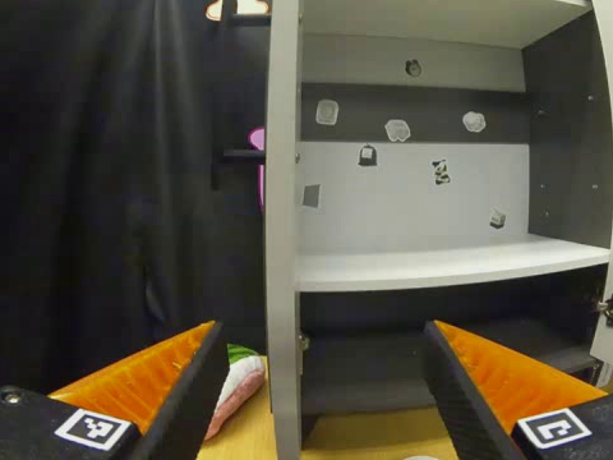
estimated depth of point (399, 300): 760 mm.
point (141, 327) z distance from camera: 1051 mm.
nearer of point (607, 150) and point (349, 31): Point (607, 150).
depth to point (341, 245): 760 mm.
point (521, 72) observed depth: 706 mm.
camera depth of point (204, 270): 1089 mm.
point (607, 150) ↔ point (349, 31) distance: 510 mm.
